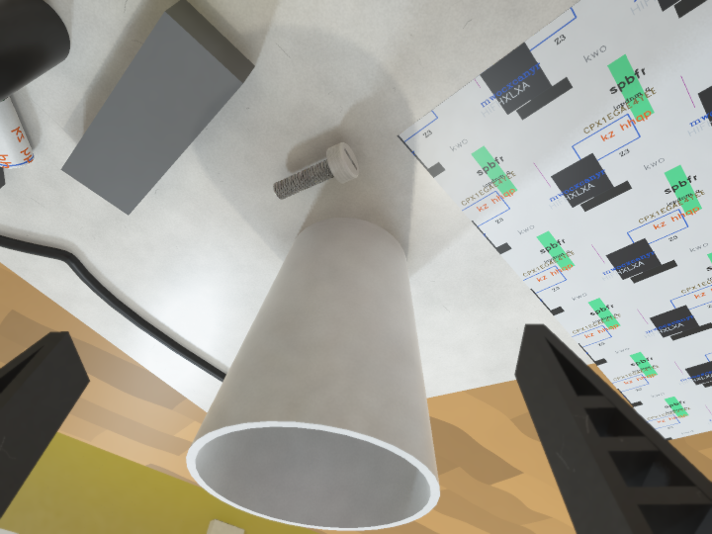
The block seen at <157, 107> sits 17.1 centimeters from the camera.
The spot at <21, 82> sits 15.5 centimeters from the camera.
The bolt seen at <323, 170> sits 19.0 centimeters from the camera.
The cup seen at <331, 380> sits 14.1 centimeters from the camera.
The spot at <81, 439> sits 41.8 centimeters from the camera.
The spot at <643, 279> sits 22.6 centimeters from the camera.
